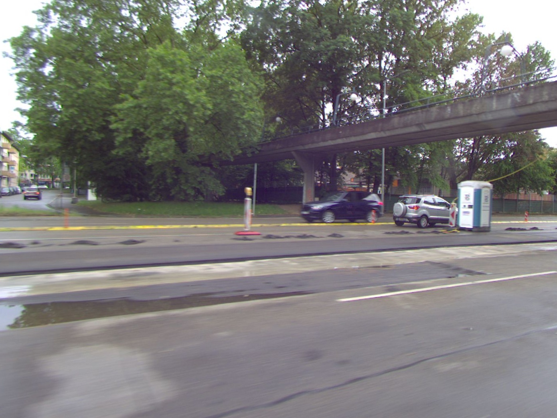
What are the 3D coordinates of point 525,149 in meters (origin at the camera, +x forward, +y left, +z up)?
(40.06, -25.78, 5.95)

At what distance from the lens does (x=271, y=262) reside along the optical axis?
8.80 m

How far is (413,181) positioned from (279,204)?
40.9 feet

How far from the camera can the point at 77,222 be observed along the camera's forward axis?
15975 millimetres

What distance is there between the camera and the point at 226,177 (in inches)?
2065

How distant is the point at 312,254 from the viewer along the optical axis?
33.2ft

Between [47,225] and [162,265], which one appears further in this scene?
[47,225]

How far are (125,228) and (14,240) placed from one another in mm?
4201

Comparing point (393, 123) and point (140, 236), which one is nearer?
point (140, 236)

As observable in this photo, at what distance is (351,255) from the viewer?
10.0m

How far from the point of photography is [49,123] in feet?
100

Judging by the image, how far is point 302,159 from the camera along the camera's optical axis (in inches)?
1251

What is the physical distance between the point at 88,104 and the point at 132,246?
25223 mm

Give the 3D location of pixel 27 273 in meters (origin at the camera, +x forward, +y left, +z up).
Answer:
(7.23, 4.46, -1.09)

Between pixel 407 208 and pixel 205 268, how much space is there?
13354 mm

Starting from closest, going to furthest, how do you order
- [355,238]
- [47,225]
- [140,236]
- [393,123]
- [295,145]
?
[140,236]
[355,238]
[47,225]
[393,123]
[295,145]

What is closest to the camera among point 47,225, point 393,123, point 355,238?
point 355,238

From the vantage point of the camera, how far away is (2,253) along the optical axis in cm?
856

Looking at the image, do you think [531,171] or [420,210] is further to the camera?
[531,171]

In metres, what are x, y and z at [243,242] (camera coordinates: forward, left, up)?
(11.40, 1.00, -0.91)

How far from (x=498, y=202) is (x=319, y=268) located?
4202cm

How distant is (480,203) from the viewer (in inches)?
709

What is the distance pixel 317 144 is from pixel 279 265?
830 inches
